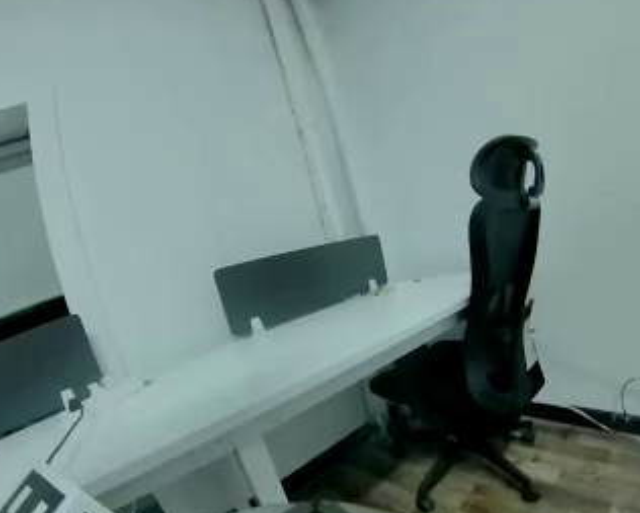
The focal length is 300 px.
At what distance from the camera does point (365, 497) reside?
969 millimetres

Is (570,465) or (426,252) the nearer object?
(570,465)

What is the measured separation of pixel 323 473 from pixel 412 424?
534 millimetres

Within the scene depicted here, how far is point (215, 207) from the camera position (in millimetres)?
1180

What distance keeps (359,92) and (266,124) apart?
0.524 metres

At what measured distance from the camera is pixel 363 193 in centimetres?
157.0

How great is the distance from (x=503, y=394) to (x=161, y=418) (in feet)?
2.973

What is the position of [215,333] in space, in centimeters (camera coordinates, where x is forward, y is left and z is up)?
(106.9, 38.6, -26.8)

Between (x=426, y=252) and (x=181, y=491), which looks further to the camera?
(x=426, y=252)

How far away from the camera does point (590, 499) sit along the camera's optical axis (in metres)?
0.616

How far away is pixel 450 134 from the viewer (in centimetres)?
131.6

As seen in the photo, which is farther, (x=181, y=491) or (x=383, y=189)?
(x=383, y=189)

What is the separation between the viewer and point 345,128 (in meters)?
1.592

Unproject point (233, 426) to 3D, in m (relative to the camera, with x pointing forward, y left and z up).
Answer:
(0.393, 0.131, -0.244)

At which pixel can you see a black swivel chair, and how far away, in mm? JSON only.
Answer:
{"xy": [499, 329], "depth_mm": 862}

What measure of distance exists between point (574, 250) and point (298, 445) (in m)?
1.426

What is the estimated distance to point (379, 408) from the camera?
4.506 feet

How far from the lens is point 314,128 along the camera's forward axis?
1495 millimetres
